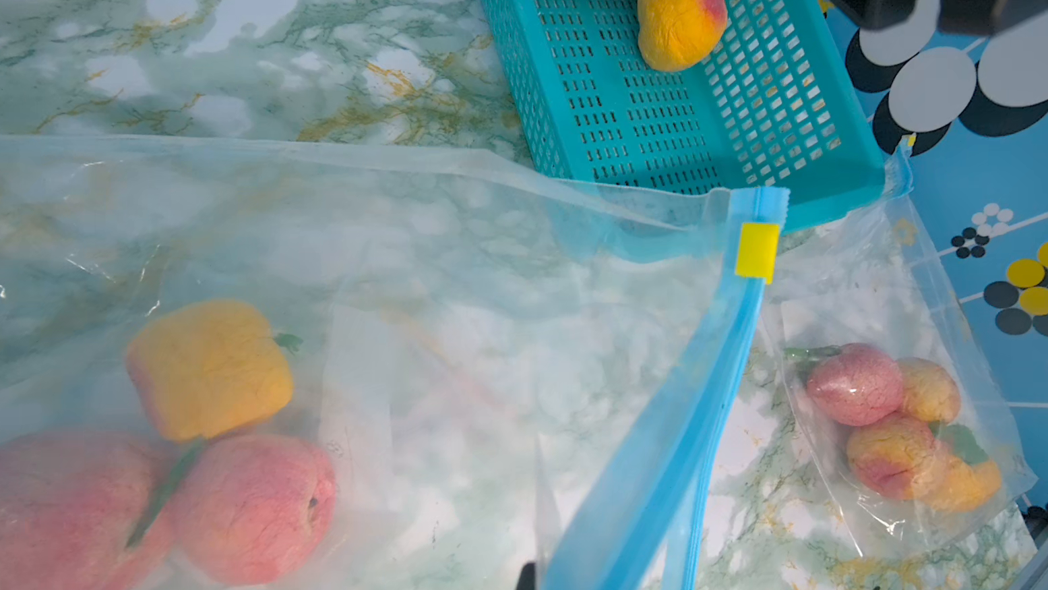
Input: In this image, is the pink peach at (253, 502) narrower than 30 millimeters?
Output: Nope.
Input: depth of the teal basket
Output: It's 408 millimeters away.
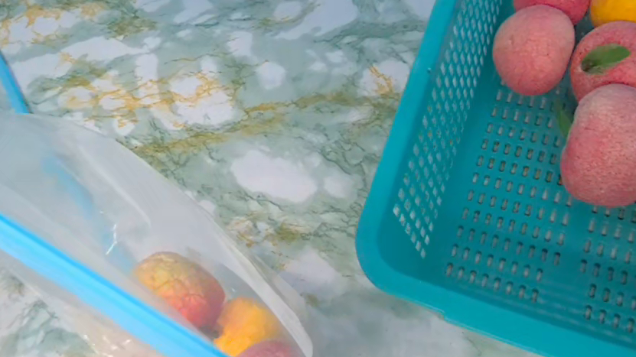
Input: depth of the pink peach at (537, 34)
Output: It's 386 millimeters away.
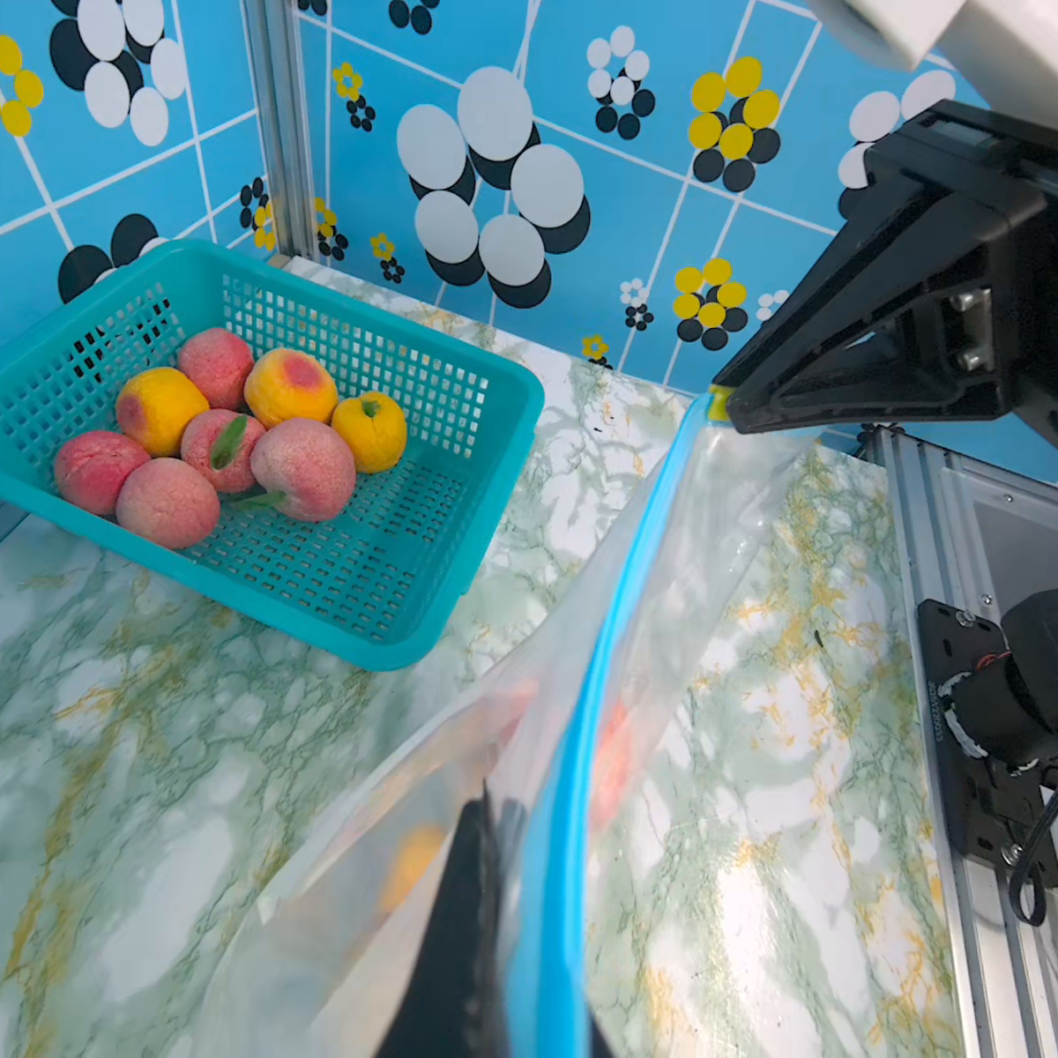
Input: depth of the basket
Output: It's 465 millimeters away.
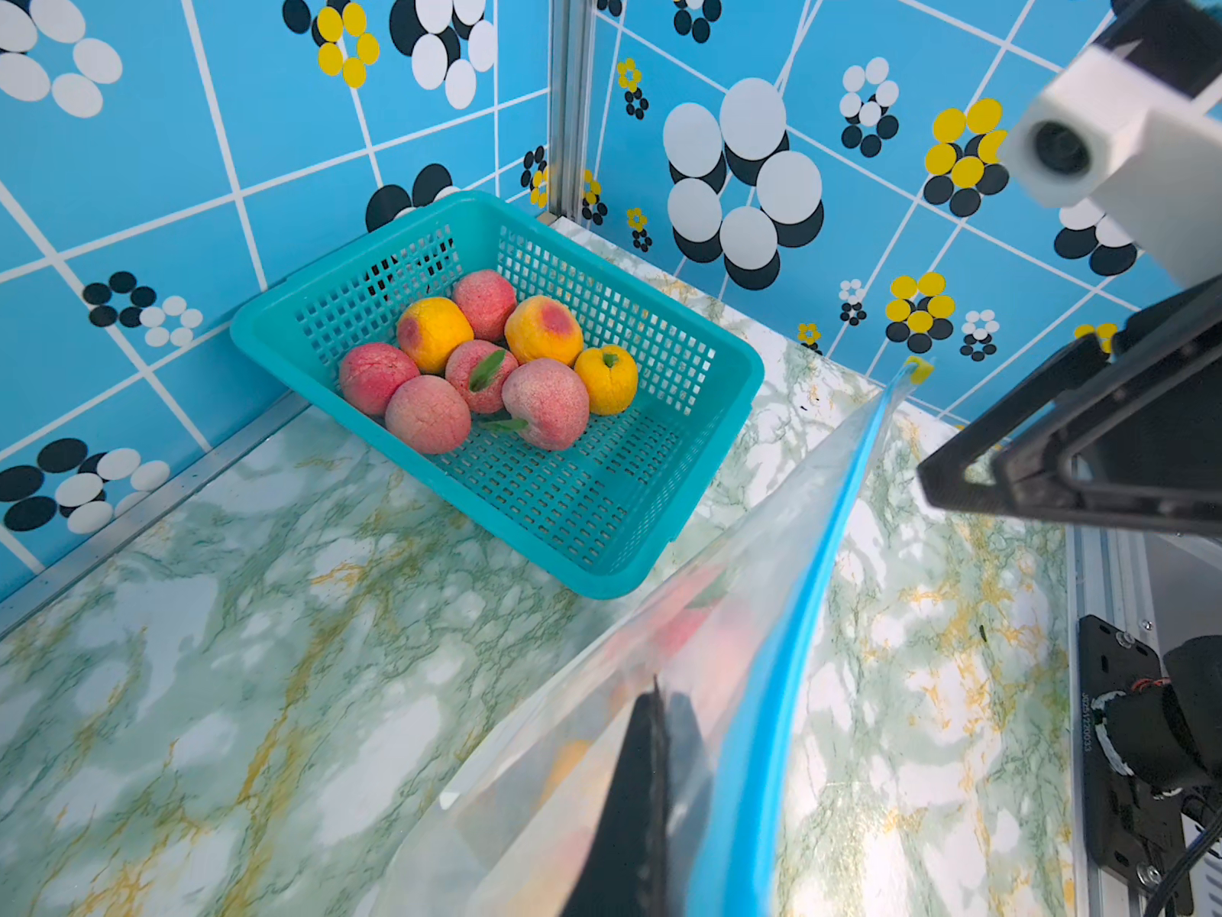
Input: depth of the basket
Output: It's 462 millimeters away.
